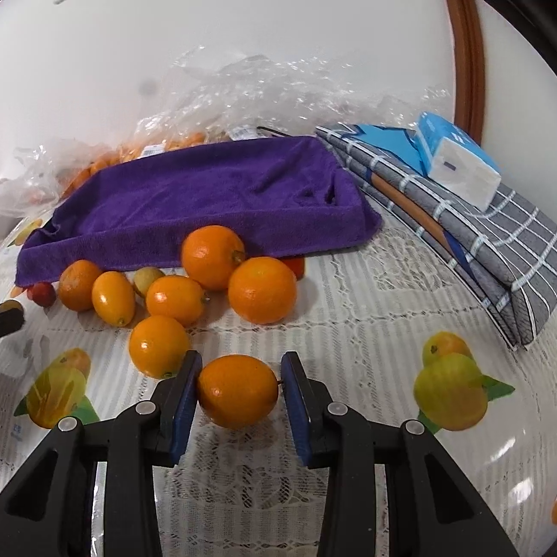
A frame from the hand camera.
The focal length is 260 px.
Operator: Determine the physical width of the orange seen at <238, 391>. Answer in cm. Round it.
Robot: 3 centimetres
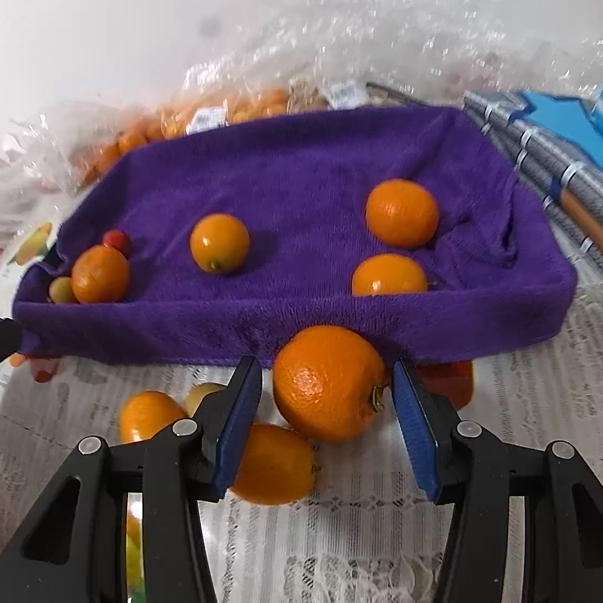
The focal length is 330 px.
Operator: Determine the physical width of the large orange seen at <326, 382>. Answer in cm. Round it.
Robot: 4 centimetres
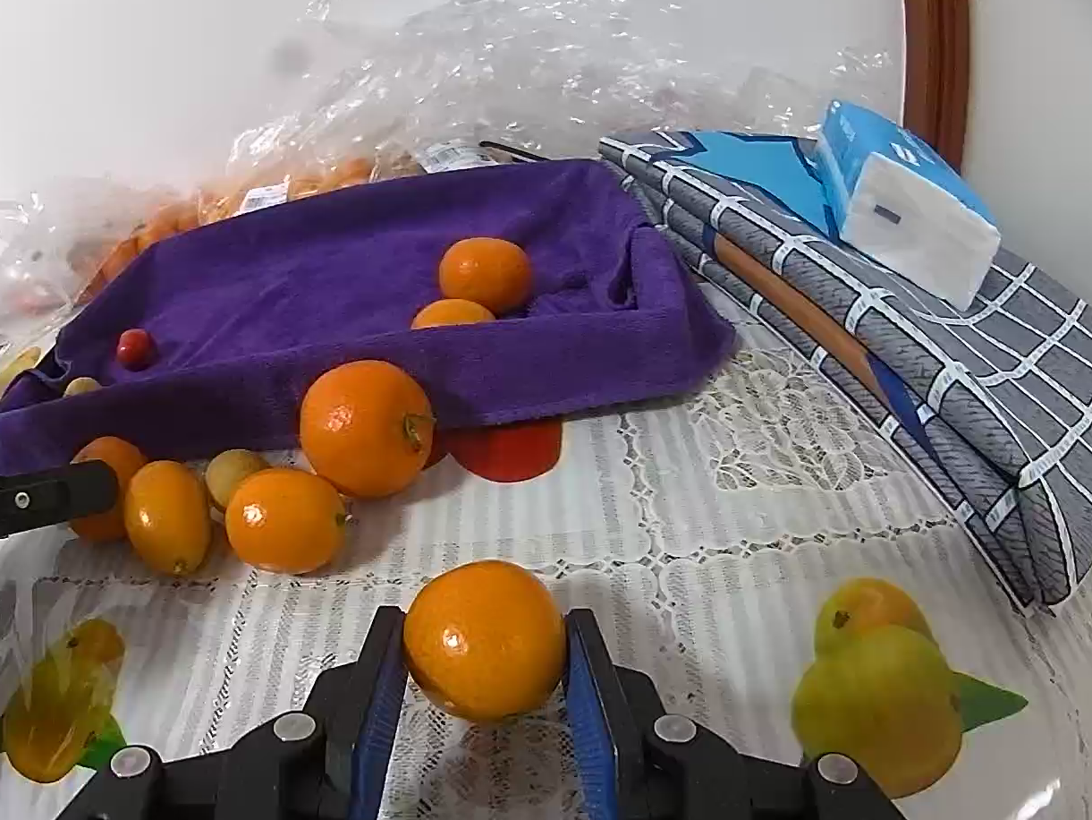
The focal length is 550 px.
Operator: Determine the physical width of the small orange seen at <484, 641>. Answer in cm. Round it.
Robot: 3 centimetres
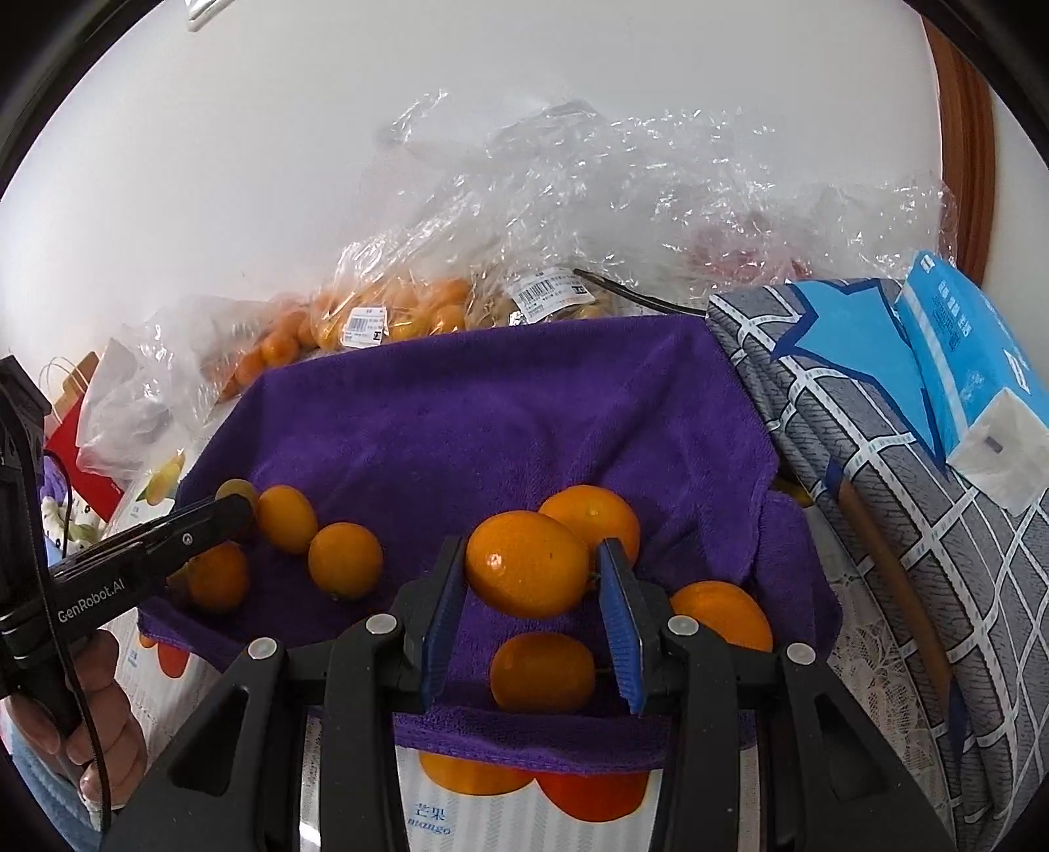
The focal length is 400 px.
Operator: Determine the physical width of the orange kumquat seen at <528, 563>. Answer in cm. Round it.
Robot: 3 centimetres
